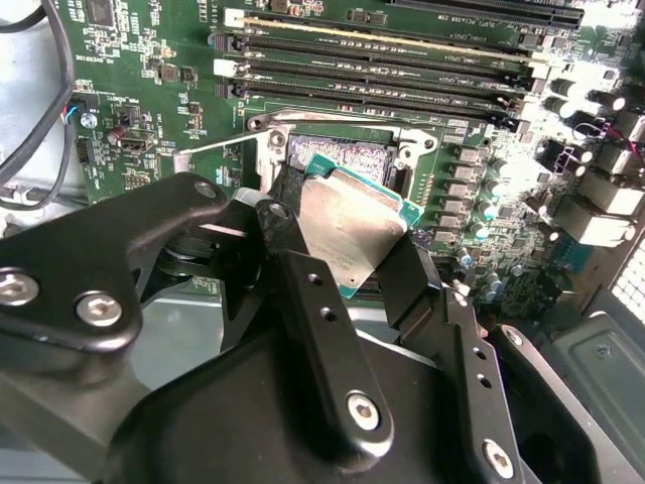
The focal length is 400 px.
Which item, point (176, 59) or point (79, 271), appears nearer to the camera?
point (79, 271)

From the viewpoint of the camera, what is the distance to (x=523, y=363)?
0.104m

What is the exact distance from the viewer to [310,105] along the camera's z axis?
205mm

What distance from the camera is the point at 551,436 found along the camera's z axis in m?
0.092

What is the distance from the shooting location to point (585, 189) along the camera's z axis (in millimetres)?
229

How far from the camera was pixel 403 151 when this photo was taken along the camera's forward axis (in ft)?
0.711

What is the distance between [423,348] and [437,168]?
0.143 m

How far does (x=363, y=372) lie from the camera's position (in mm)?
71

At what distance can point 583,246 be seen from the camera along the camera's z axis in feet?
0.802

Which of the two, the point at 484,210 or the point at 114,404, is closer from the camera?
the point at 114,404

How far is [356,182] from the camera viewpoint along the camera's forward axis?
13.6 cm

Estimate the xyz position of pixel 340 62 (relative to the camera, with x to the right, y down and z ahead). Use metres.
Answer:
(0.009, -0.087, 0.194)

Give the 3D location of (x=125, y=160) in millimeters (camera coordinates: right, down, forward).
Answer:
(-109, -44, 220)

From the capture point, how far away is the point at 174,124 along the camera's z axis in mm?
210

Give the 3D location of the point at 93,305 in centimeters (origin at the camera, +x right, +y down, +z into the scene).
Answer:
(-3.7, 1.1, 6.4)

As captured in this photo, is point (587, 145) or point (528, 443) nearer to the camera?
point (528, 443)

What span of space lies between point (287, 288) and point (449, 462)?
45 millimetres

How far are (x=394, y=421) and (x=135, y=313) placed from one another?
51 millimetres

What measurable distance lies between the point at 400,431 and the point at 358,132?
169mm

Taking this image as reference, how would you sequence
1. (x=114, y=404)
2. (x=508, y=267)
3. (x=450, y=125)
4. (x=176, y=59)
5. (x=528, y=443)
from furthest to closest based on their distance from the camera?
(x=508, y=267) > (x=450, y=125) > (x=176, y=59) > (x=528, y=443) > (x=114, y=404)

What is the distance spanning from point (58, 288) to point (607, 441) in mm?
115

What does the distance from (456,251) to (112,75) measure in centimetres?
21.9

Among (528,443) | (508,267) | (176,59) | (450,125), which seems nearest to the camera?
(528,443)
